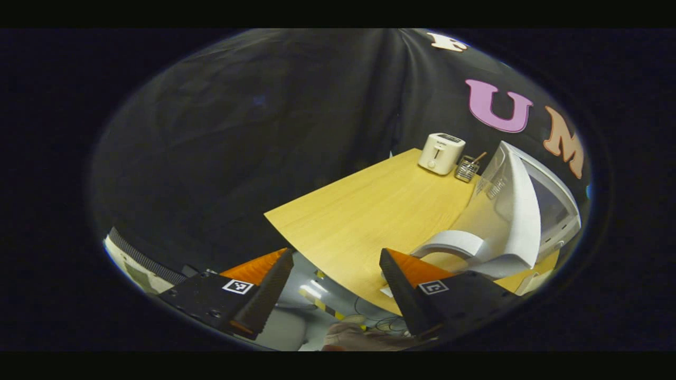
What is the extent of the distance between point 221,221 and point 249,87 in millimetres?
526

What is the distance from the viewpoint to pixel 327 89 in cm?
46.2

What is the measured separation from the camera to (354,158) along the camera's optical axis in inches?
29.87

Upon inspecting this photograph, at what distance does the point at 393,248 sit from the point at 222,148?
20.73 inches

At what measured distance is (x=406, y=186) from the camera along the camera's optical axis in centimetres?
48.5

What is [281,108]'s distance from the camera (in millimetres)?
427

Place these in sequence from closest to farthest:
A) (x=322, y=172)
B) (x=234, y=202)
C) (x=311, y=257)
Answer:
(x=311, y=257)
(x=234, y=202)
(x=322, y=172)

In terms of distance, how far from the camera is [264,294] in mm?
75

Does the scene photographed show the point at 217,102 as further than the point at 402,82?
No

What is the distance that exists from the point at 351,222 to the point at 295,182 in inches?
14.08

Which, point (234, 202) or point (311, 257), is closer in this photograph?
point (311, 257)

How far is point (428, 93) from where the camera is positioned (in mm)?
567

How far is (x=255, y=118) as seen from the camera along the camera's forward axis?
39.9 centimetres

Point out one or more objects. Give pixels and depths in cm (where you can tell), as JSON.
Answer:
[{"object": "curved handle", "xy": [454, 243]}, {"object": "toaster", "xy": [441, 152], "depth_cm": 49.1}, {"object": "small wire rack", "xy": [465, 169]}, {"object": "table", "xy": [370, 211], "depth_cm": 39.2}, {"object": "open door", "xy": [520, 216]}]

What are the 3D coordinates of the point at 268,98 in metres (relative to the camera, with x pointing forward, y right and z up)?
(0.381, -0.201, 0.307)

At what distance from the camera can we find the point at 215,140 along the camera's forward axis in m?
0.36

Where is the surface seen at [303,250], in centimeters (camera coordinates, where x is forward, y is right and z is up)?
(29.7, -6.6, -12.3)

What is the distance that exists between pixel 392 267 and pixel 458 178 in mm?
630
